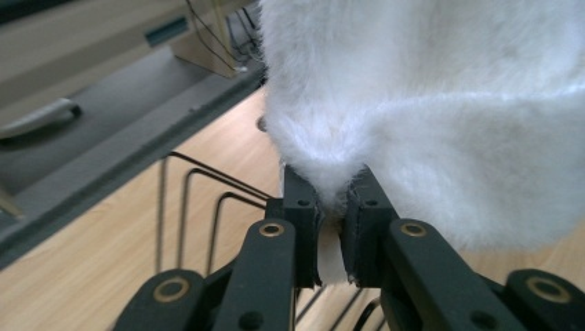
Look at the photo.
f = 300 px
Prompt: Estimate the distance that separates the surface at column 151, row 156 and the surface at column 134, row 91.
Response: 58 cm

Prompt: The surface at column 533, row 120 — depth?
Response: 11 cm

Prompt: Report the depth value at the surface at column 367, row 203.
Response: 8 cm

Prompt: Give the depth of the surface at column 348, row 293 relative to the camera.
Response: 30 cm

Prompt: Taking the surface at column 151, row 156 as the reference, how far behind it is the surface at column 134, row 91 in depth?
Response: 35 cm

Prompt: How much distance separates the camera from the surface at column 72, row 151?
Response: 137 cm

Prompt: Check whether the distance from the camera to the surface at column 155, row 32 is below 59 cm. Yes or no?
Response: No

